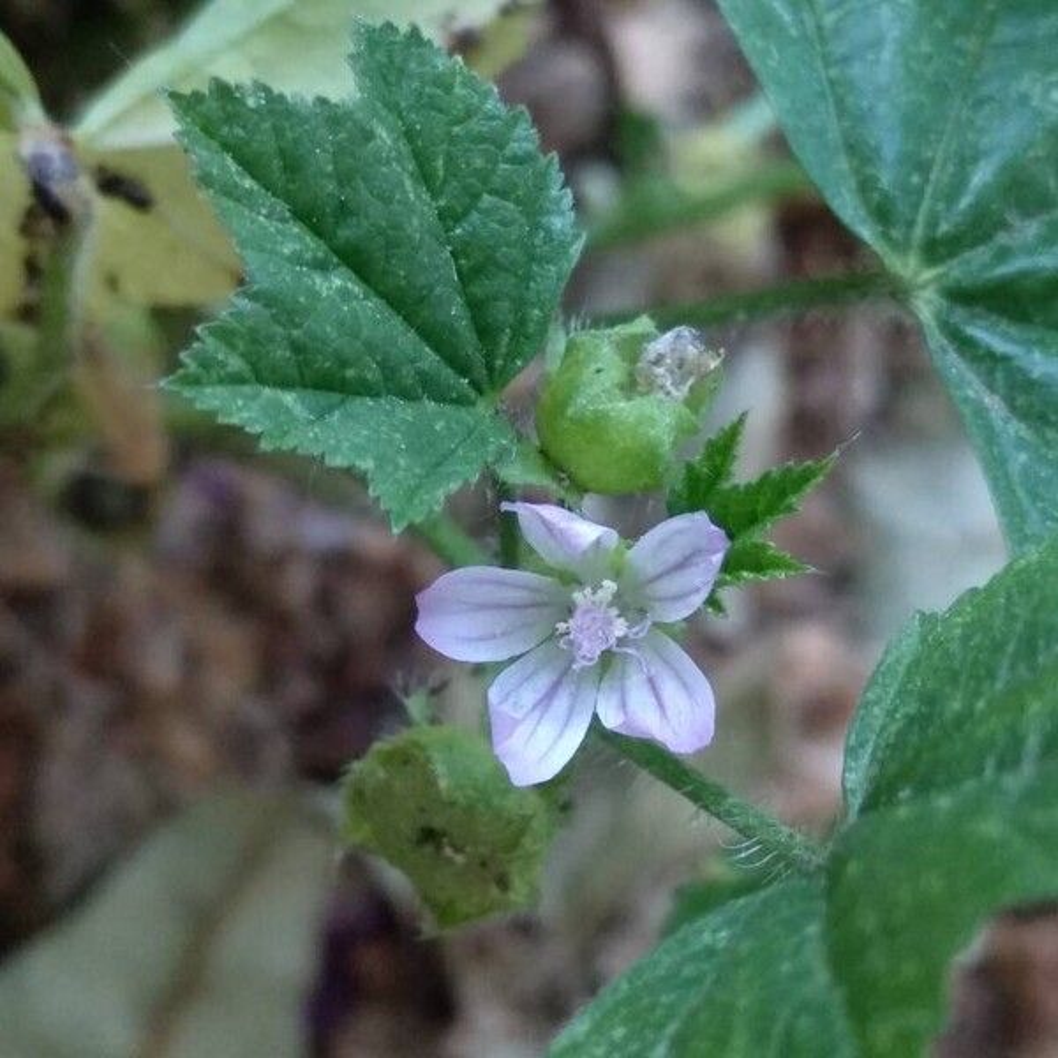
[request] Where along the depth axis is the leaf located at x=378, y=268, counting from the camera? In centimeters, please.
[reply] 11.9 cm
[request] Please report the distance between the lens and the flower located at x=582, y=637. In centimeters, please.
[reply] 11.9 cm
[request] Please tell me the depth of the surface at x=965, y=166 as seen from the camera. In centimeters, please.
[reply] 13.5 cm
